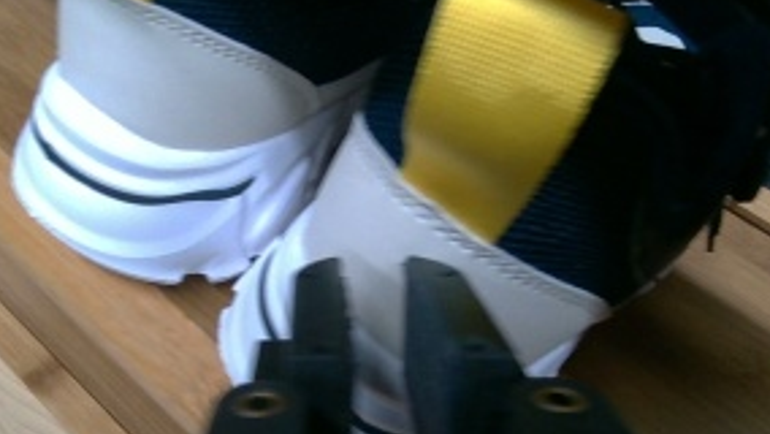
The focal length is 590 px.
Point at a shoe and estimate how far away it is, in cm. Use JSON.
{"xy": [549, 150], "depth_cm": 10.6}
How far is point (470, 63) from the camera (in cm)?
10.4
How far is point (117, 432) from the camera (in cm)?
31.6
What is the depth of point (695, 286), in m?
0.208
